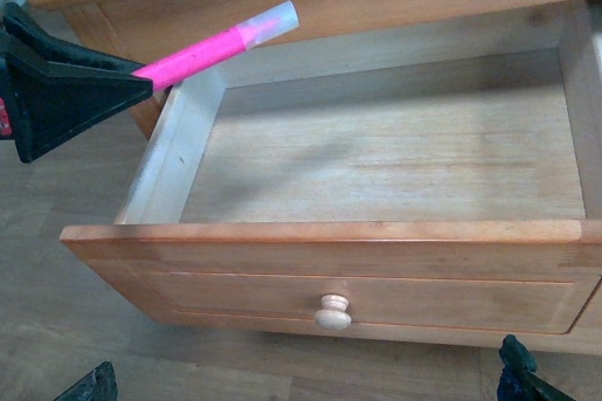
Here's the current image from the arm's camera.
Would a move to the left bring the gripper in line with the marker? Yes or no?
Yes
How far must the jaws travel forward to reach the level of the marker? Measure in cm. Use a full sentence.
The along-axis distance from the fingertips to the marker works out to 22.5 cm.
Up or down, and how much, to bring the fingers in line with the marker in the wrist camera picture? Measure in cm. Use a full sentence.
Aligning the fingers with the marker, as seen in the wrist camera, takes a vertical move of 4.8 cm up.
